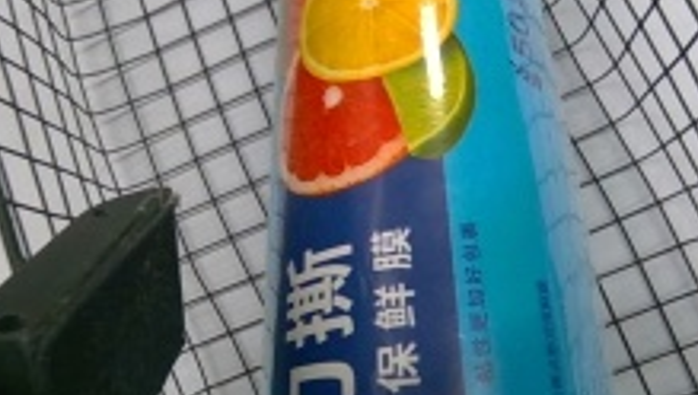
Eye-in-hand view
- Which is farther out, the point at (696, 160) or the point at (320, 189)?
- The point at (696, 160).
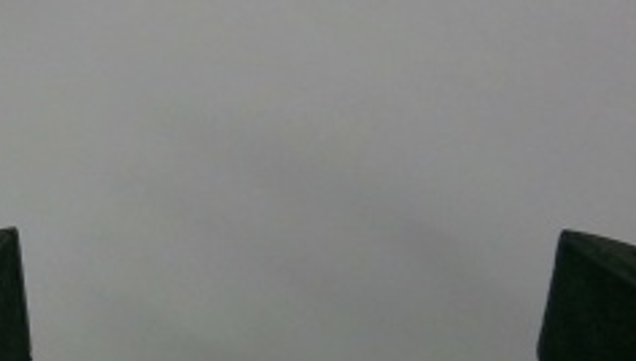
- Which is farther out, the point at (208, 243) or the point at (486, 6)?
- The point at (486, 6).
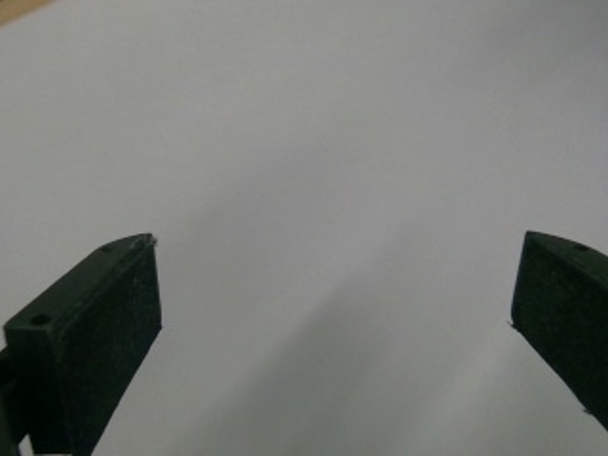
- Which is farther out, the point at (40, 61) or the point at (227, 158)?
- The point at (40, 61).
